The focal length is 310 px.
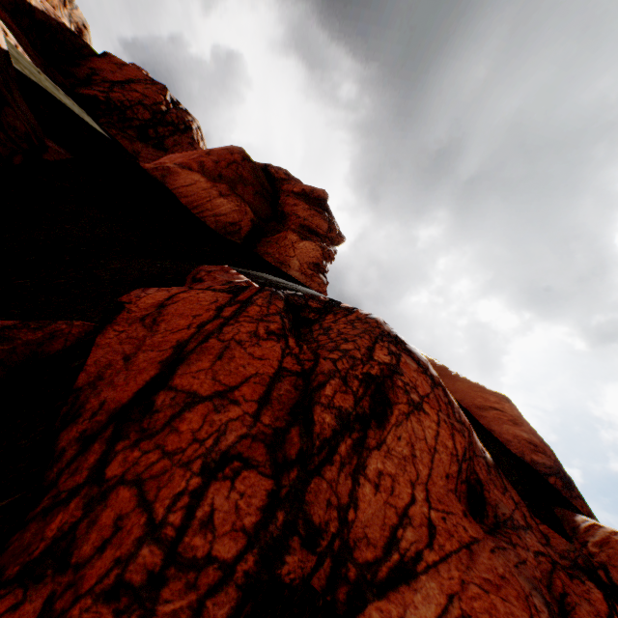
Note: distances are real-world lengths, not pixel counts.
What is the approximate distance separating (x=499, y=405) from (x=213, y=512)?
7.33m

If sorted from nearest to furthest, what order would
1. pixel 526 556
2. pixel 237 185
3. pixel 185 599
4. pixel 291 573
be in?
pixel 185 599 → pixel 291 573 → pixel 526 556 → pixel 237 185

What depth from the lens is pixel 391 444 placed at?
12.2ft

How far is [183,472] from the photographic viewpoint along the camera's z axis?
2766 millimetres

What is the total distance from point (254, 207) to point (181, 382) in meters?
16.9

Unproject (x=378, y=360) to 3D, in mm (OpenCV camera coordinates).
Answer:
(952, 713, 4262)

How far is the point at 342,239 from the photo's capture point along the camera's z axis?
66.9 feet

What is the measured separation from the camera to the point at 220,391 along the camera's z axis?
3.49 metres

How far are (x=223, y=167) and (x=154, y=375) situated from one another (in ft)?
56.2

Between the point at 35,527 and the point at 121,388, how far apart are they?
1.49m

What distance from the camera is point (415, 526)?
11.0ft

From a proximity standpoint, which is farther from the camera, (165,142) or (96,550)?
(165,142)

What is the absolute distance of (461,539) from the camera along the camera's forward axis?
3475mm

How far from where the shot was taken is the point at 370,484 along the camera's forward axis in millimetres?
3418

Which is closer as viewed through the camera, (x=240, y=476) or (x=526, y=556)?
(x=240, y=476)

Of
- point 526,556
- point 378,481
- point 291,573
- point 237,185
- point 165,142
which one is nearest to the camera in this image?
point 291,573

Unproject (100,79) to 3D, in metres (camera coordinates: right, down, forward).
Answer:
(-19.40, -21.38, 28.81)

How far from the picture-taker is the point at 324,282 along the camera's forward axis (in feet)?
51.9

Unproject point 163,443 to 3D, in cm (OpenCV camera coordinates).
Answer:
(-143, 133, 304)

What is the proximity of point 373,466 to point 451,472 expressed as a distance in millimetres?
1180

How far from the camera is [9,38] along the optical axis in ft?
63.8

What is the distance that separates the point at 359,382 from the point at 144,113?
36309 mm
